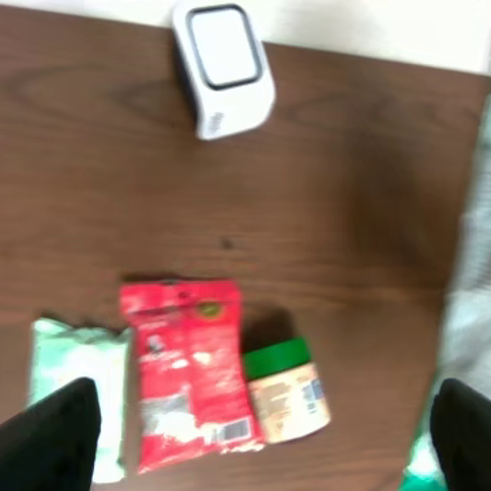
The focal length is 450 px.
sideways move needed to align with the jar? (in inches)
Answer: Maybe 0.9 in right.
I need to line up with the green lid at x=281, y=356. How far sideways? (in inches)
Answer: It's 0.7 in right.
What is the depth value of the green lid at x=281, y=356? (in inches)
Answer: 15.8 in.
